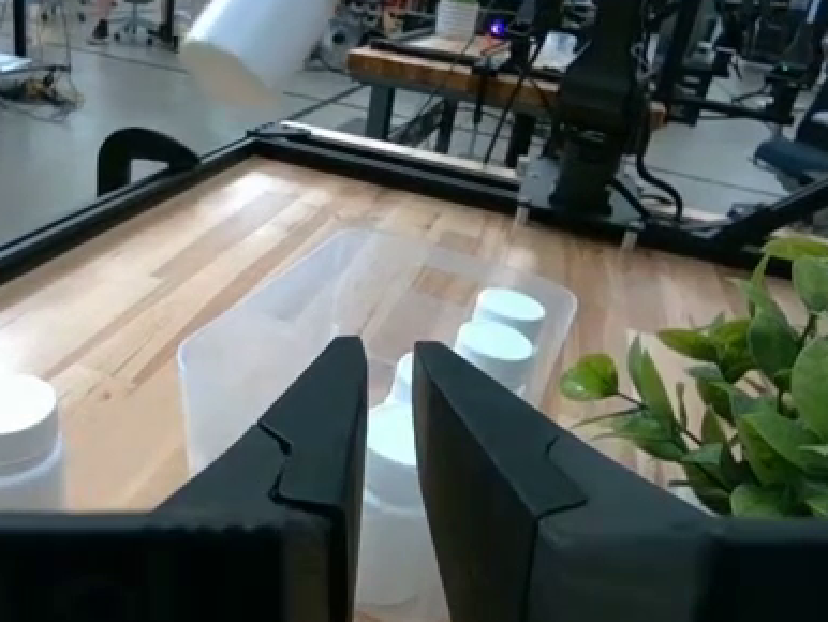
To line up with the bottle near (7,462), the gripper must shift left.
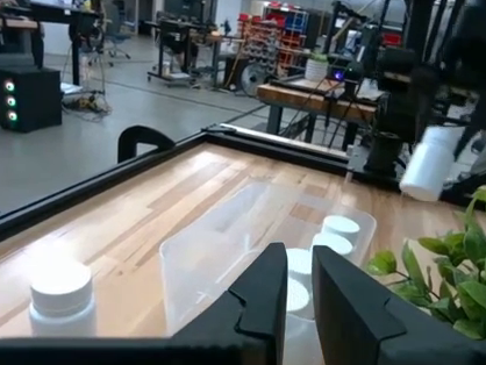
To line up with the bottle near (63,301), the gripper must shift left.
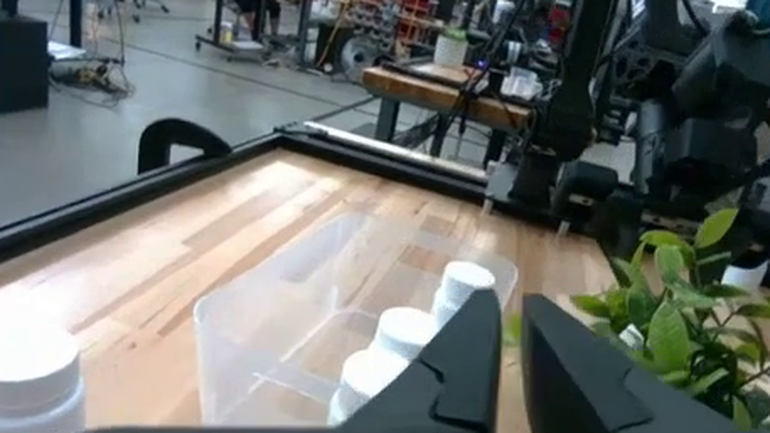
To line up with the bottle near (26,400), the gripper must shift left.
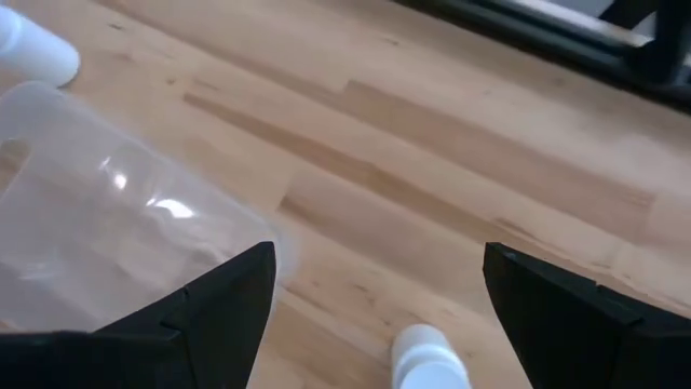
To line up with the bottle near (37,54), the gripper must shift left.
